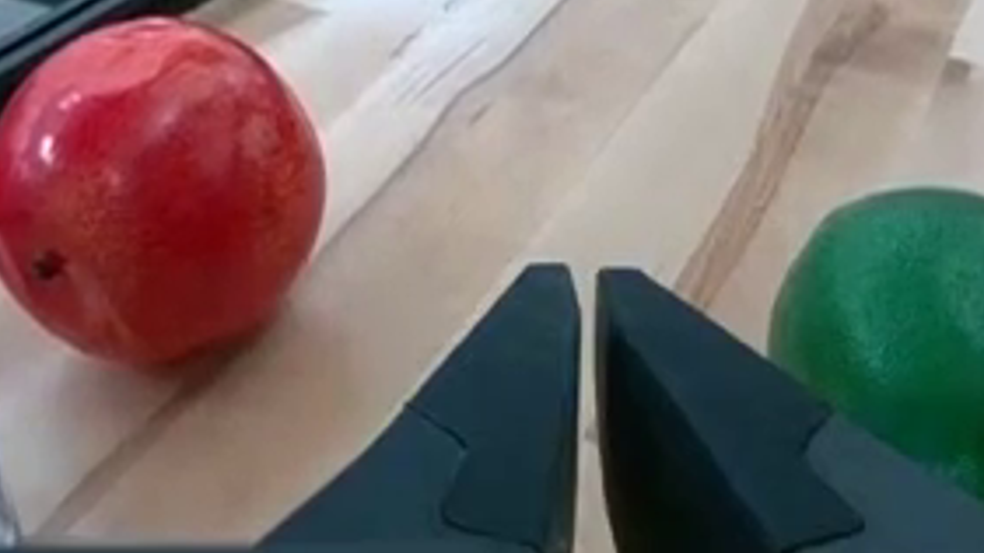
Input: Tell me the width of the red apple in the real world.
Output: Around 77 millimeters.
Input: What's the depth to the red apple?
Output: Around 249 millimeters.
